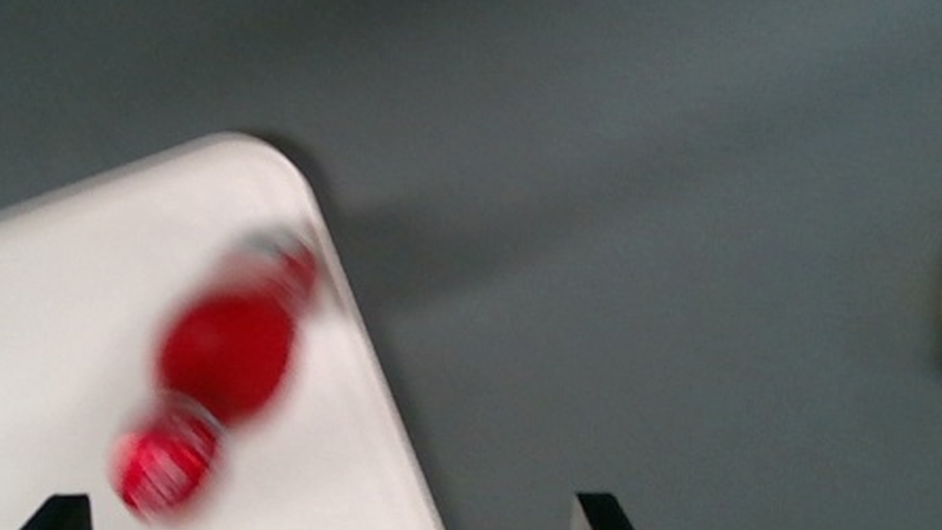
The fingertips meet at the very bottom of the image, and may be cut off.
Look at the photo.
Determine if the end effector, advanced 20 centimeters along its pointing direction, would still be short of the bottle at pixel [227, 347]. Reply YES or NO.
NO
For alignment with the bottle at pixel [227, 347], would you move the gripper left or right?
left
